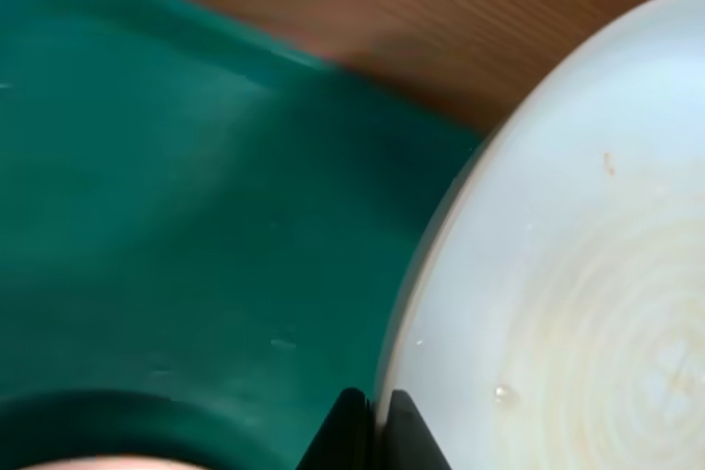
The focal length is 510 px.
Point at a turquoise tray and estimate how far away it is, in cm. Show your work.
Position in the image: (157, 191)
Edges: (39, 461), (229, 21)
Size in the image = √((229 − 39)² + (461 − 21)²) = 479 px
True size ≈ 18.2 cm
Depth = focal length × true size ÷ size in the image = 510 × 18.2 ÷ 479 = 19.4 cm
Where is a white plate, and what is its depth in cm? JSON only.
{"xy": [624, 359], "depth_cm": 13.2}
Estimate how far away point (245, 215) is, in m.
0.206
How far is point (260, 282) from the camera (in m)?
0.212
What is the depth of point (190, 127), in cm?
19.3
